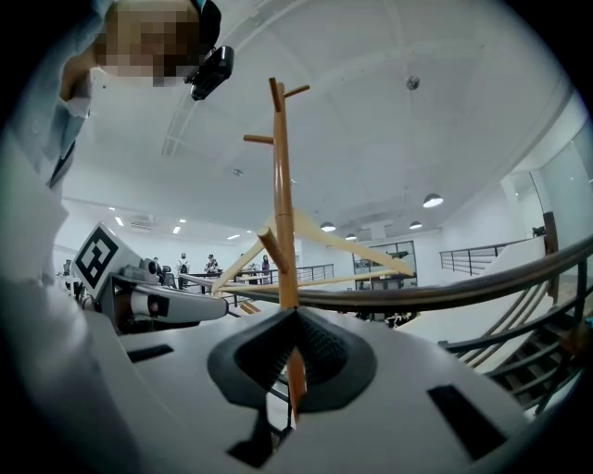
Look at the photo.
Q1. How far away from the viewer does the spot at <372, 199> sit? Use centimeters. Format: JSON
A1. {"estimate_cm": 394.8}

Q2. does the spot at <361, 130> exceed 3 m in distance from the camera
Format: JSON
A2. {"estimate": false}

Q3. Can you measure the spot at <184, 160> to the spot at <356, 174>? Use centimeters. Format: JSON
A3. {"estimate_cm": 375.9}

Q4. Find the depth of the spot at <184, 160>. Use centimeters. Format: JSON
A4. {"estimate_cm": 208.7}

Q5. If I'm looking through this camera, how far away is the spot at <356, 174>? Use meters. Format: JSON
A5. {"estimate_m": 3.052}

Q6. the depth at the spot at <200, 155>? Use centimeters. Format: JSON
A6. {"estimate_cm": 210.4}

